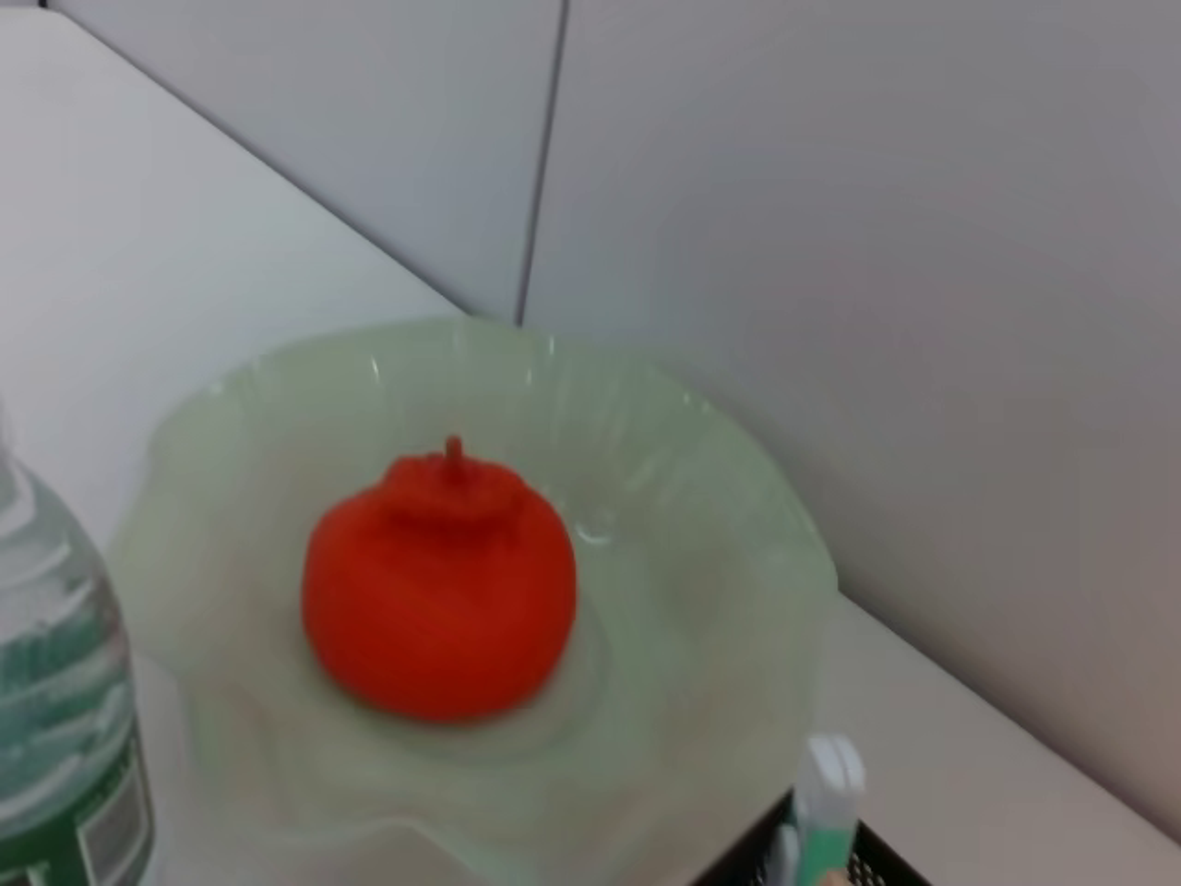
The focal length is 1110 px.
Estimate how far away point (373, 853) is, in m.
0.32
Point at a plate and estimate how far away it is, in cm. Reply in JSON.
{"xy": [739, 552], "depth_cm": 38.0}
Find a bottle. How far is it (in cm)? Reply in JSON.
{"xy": [56, 737], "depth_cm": 21.9}
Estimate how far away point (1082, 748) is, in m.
0.39
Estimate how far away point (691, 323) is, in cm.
43.7
